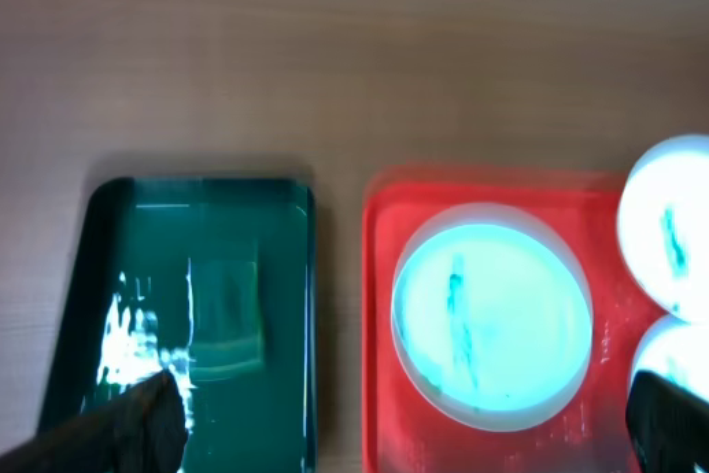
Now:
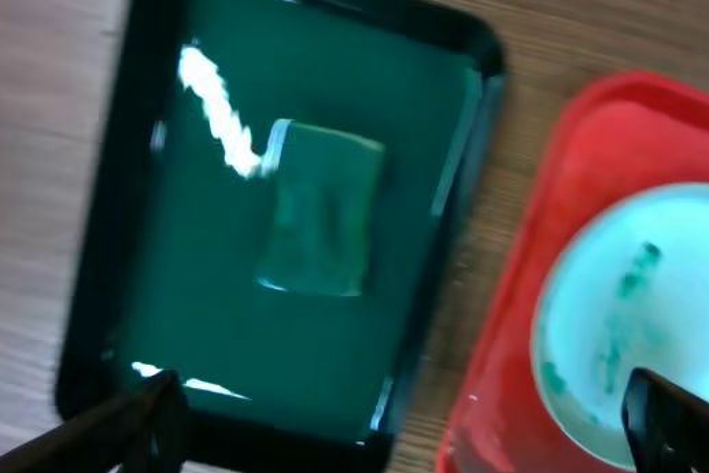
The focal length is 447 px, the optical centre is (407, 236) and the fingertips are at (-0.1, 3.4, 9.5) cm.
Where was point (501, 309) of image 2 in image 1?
[369, 350]
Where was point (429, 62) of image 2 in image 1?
[275, 212]
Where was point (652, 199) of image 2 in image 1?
[439, 245]
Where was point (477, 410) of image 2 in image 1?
[382, 428]
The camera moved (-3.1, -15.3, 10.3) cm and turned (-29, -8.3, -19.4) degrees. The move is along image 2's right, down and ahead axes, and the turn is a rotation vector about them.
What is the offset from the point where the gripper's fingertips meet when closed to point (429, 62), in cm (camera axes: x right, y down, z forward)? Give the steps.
Same point in image 1: (275, 212)
Lens distortion: small
Corrected for the turn = (275, 212) rotated by (29, 8.3, 19.4) degrees = (385, -77)
Disparity in y = -77 − 62 = -139 px
Pixels from centre = -77 − 236 = -313 px
Depth = (focal length × move down − pixels from centre × move ahead) ÷ disparity = (447 × (-15.3) − (-313) × 10.3) ÷ (-139) = (-6839.1 − (-3223.9)) ÷ (-139) = -3615.2 ÷ (-139) = 26.0 cm
Right of the camera = (x − centre x) × depth ÷ focal length = (429 − 407) × 26.0 ÷ 447 = 1.3 cm
Down from the camera = (y − centre y) × depth ÷ focal length = (62 − 236) × 26.0 ÷ 447 = -10.1 cm
Offset = (right, down, depth) − fingertips = (1.3, -10.1, 26.0) − (-0.1, 3.4, 9.5) = (1.4, -13.5, 16.5) cm
Between the fingers? no
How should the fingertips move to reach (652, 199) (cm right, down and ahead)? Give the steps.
Same point in image 1: (439, 245)
Lens distortion: small
Corrected for the turn = (439, 245) rotated by (29, 8.3, 19.4) degrees = (550, 27)
Disparity in y = 27 − 199 = -172 px
Pixels from centre = 27 − 236 = -209 px
Depth = (focal length × move down − pixels from centre × move ahead) ÷ disparity = (447 × (-15.3) − (-209) × 10.3) ÷ (-172) = (-6839.1 − (-2152.7)) ÷ (-172) = -4686.4 ÷ (-172) = 27.2 cm
Right of the camera = (x − centre x) × depth ÷ focal length = (652 − 407) × 27.2 ÷ 447 = 14.9 cm
Down from the camera = (y − centre y) × depth ÷ focal length = (199 − 236) × 27.2 ÷ 447 = -2.3 cm
Offset = (right, down, depth) − fingertips = (14.9, -2.3, 27.2) − (-0.1, 3.4, 9.5) = (15.0, -5.7, 17.7) cm
Between the fingers? no
